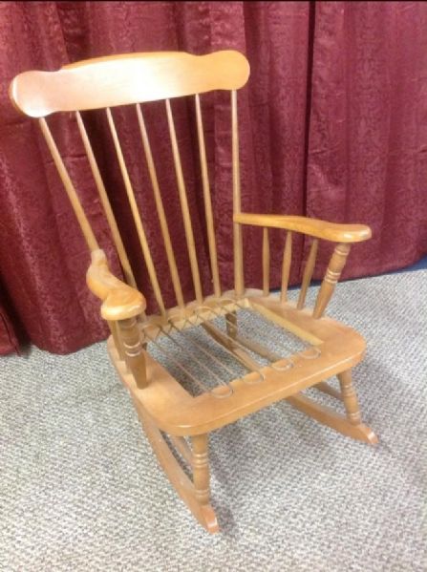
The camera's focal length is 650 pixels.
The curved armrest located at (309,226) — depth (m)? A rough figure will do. approx. 1.56 metres
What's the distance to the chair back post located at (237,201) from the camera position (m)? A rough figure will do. approx. 1.79 metres
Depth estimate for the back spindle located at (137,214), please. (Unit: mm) approx. 1686 millimetres
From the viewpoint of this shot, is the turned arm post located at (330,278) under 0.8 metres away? nope
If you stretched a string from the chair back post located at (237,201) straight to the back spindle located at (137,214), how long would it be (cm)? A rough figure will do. approx. 29 centimetres
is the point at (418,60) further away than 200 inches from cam nope
